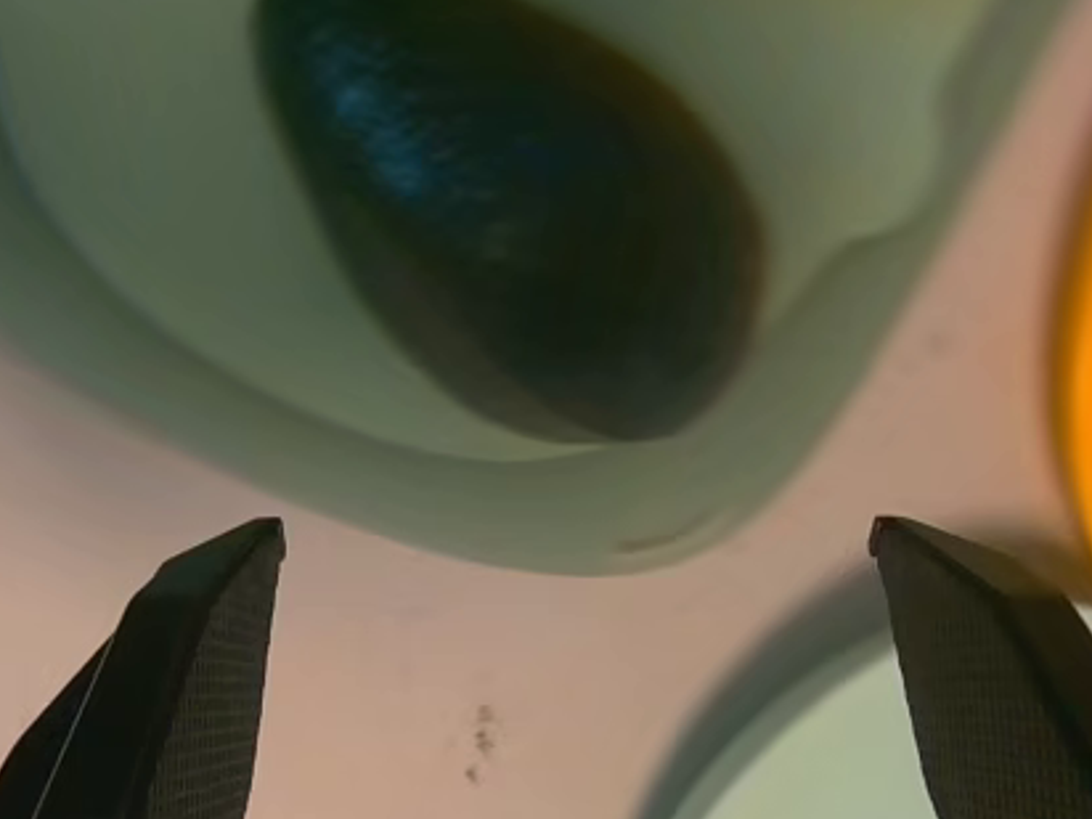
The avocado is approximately 7 cm in width.
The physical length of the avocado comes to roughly 12 cm.
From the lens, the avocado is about 18 cm away.
